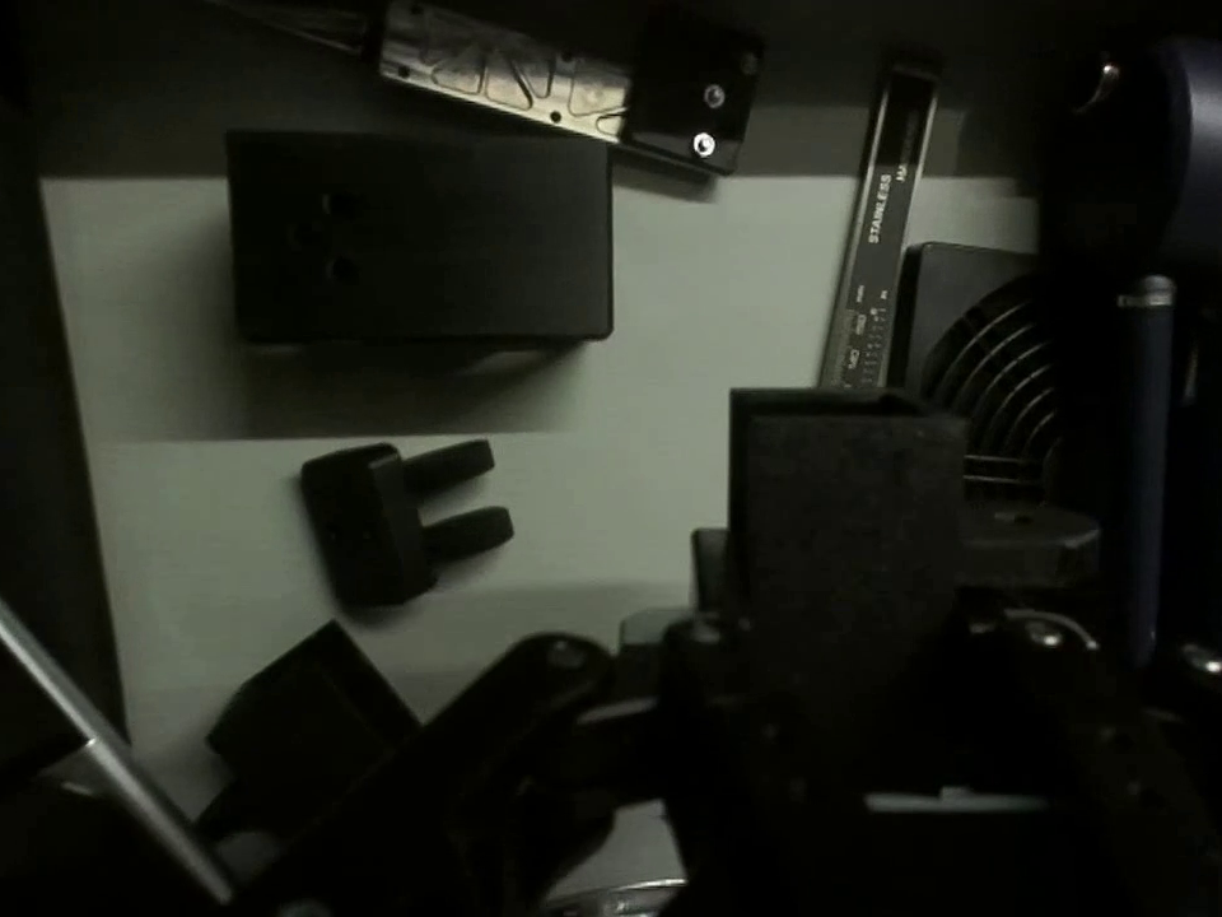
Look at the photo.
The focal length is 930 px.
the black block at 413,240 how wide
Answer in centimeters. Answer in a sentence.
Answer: Side to side, the width of the black block at 413,240 is about 4.4 centimeters.
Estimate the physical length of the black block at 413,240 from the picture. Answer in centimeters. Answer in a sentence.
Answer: At its longest, the black block at 413,240 measures roughly 8.3 centimeters.
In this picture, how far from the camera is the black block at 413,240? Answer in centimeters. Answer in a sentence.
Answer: The estimated depth of the black block at 413,240 from the camera is 21.0 centimeters.
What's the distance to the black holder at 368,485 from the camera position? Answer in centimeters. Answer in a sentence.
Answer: The black holder at 368,485 appears at a camera distance of 23.3 centimeters.
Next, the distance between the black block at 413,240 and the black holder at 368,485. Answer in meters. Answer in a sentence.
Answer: Measured in 3D, the distance from the black block at 413,240 to the black holder at 368,485 is 0.063 meters.
